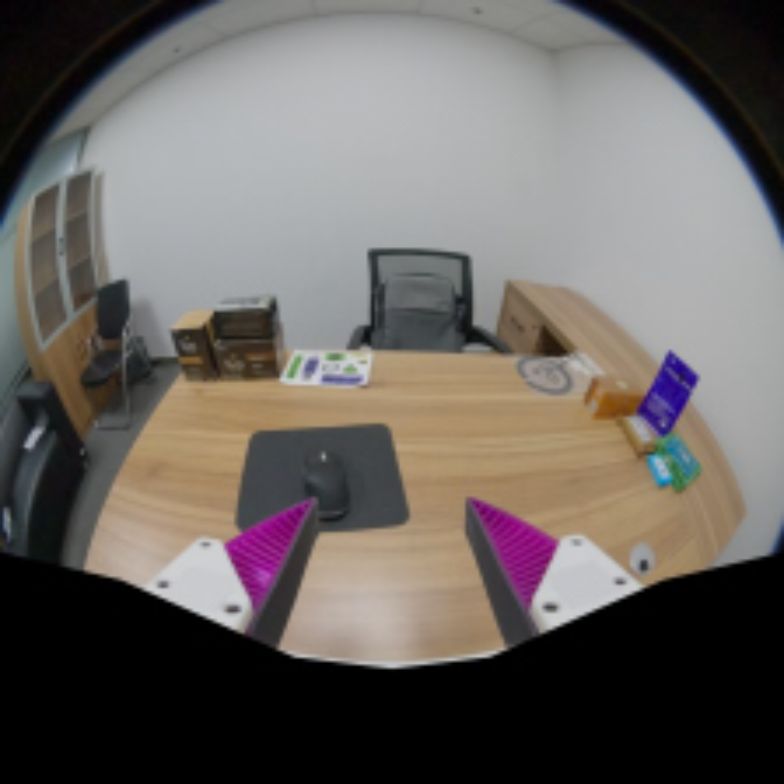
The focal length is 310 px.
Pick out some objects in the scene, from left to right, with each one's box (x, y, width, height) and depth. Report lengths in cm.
- brown cardboard box: [172, 312, 45, 70]; 55.4 cm
- brown cardboard box: [214, 329, 70, 53]; 61.2 cm
- black mouse pad: [238, 424, 172, 108]; 44.4 cm
- black computer mouse: [301, 448, 49, 74]; 42.6 cm
- black chair: [346, 248, 165, 106]; 113.9 cm
- wooden cabinet: [497, 280, 73, 77]; 126.6 cm
- orange box: [584, 374, 60, 46]; 56.5 cm
- brown cardboard box: [616, 416, 42, 39]; 51.7 cm

